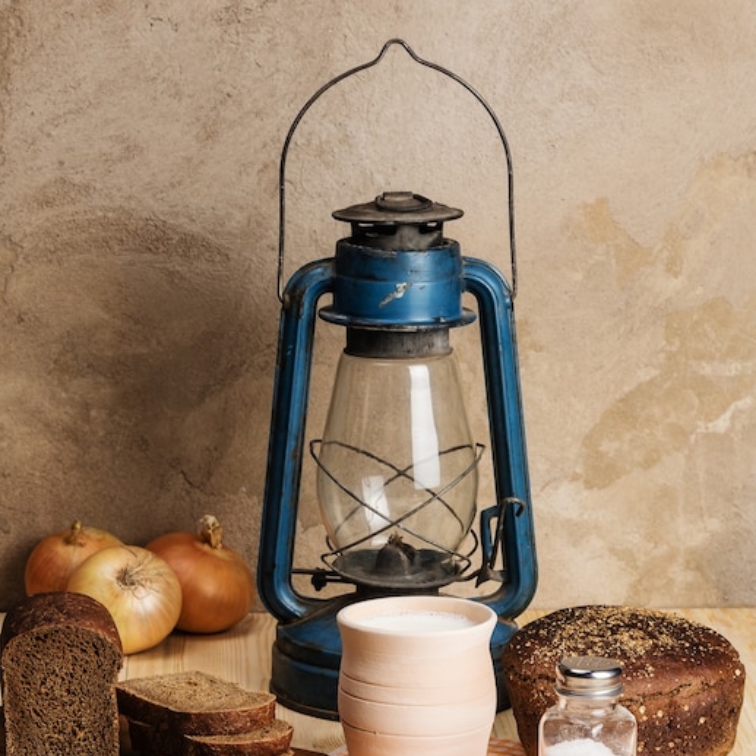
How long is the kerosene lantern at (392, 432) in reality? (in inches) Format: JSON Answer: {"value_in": 14.8}
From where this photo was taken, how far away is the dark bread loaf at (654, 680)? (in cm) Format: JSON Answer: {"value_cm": 123.3}
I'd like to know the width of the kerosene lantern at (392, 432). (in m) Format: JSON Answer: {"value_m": 0.142}
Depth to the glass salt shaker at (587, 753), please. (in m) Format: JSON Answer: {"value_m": 1.161}
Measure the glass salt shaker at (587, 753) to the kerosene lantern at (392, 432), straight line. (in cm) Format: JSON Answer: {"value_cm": 28.0}
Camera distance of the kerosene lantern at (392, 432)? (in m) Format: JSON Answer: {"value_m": 1.375}
